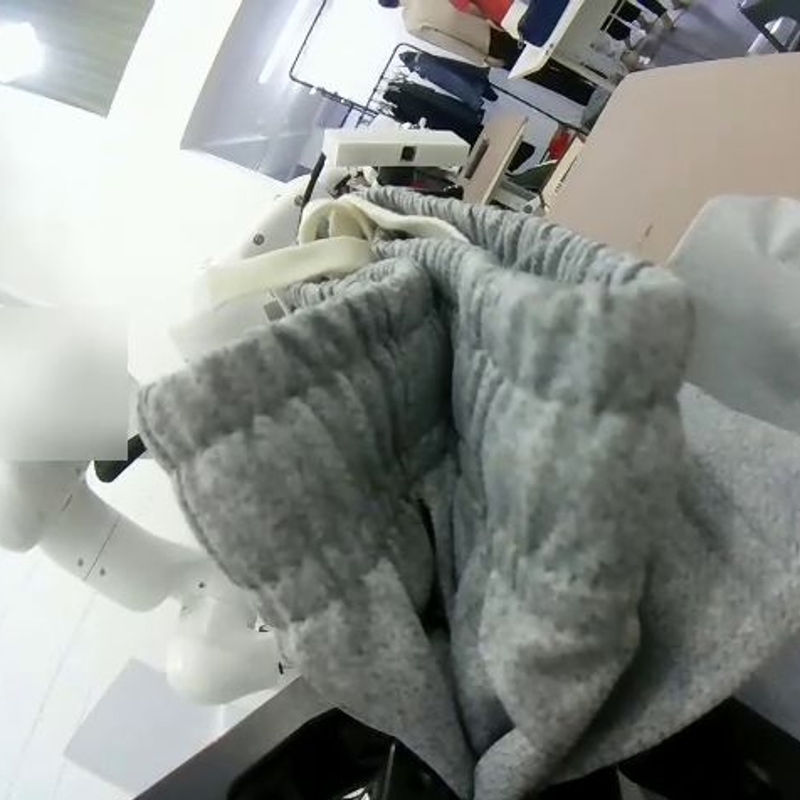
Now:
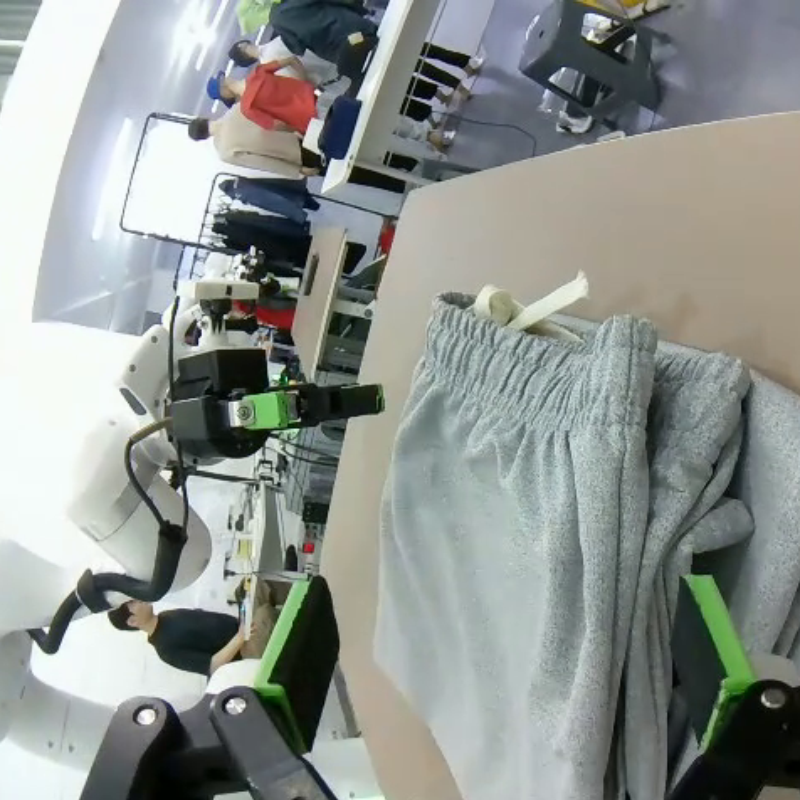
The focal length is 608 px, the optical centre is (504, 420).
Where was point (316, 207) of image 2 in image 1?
[494, 98]
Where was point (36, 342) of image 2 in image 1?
[180, 168]
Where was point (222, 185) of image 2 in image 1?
[403, 56]
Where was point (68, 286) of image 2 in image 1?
[223, 121]
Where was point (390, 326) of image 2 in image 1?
[576, 207]
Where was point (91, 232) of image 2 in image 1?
[259, 74]
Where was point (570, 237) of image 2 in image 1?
out of view
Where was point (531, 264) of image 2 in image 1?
[799, 157]
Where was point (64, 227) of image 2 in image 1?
[232, 64]
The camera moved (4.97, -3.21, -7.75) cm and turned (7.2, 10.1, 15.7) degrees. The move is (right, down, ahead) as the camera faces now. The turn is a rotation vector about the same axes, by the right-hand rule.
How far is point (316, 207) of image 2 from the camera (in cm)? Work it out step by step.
Same point in image 1: (494, 98)
Lens distortion: too large to triangulate
Estimated depth ≈ 381.2 cm
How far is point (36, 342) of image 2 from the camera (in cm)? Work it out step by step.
Same point in image 1: (180, 168)
Lens distortion: too large to triangulate
Estimated depth ≈ 319.8 cm
